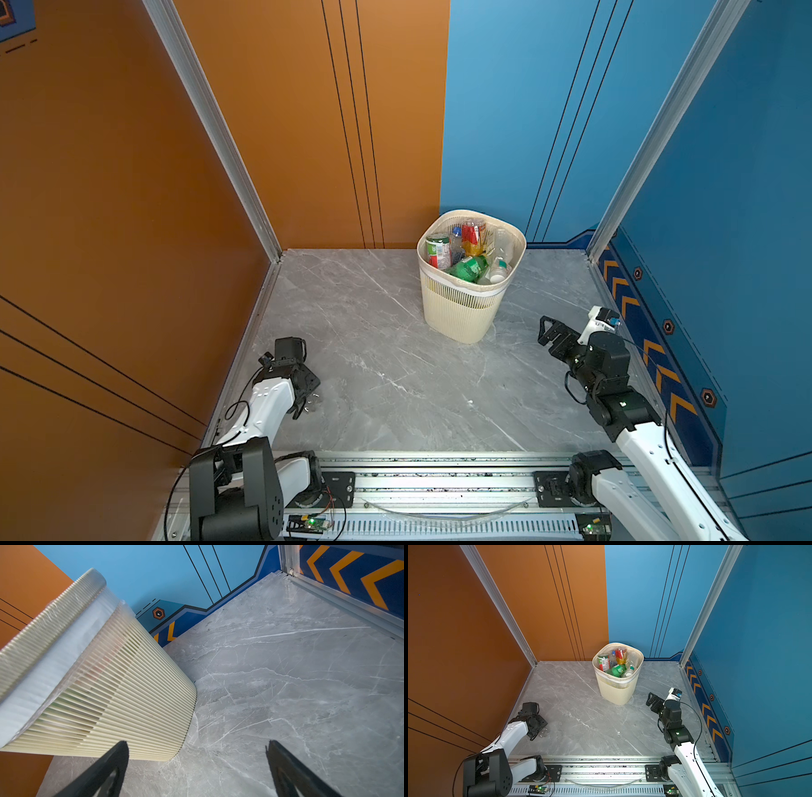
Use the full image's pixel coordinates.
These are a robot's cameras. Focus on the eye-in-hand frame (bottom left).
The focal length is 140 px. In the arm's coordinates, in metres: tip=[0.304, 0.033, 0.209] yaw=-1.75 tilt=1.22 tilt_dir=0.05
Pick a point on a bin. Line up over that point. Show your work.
Bin: at (131, 698)
Going straight down, the gripper lands at: (261, 772)
Offset right in the picture ≈ -0.131 m
Offset up in the picture ≈ 0.082 m
Picture right, in the arm's axes = (cos(yaw), sin(yaw)) = (cos(-1.75), sin(-1.75)) = (-0.178, -0.984)
Picture up, in the arm's axes = (-sin(yaw), cos(yaw)) = (0.984, -0.178)
Move = offset right · picture right + offset up · picture up = -0.131 · (-0.178, -0.984) + 0.082 · (0.984, -0.178) = (0.104, 0.114) m
New position = tip + move = (0.304, 0.033) + (0.104, 0.114) = (0.408, 0.147) m
Length of the move = √(0.104² + 0.114²) = 0.154 m
Already lined up (within 0.02 m)? 0.154 ≥ 0.02, so no
